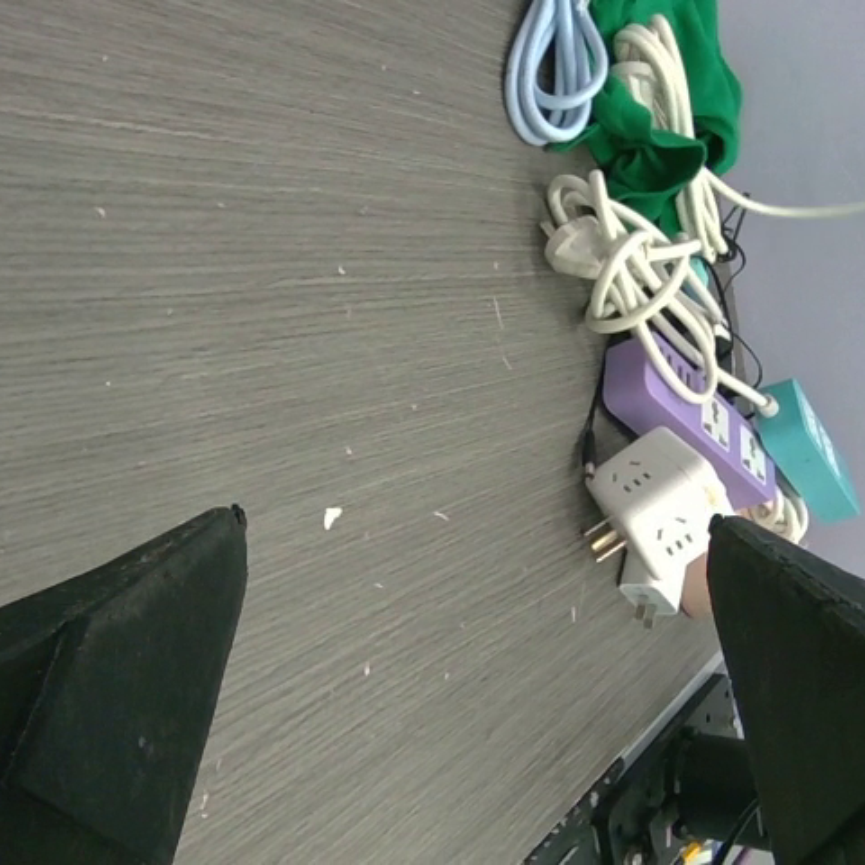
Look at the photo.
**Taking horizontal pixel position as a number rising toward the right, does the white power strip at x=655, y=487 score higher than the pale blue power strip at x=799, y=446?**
No.

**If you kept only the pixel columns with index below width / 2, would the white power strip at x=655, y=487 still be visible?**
No.

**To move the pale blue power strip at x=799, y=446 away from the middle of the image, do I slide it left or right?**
Right.

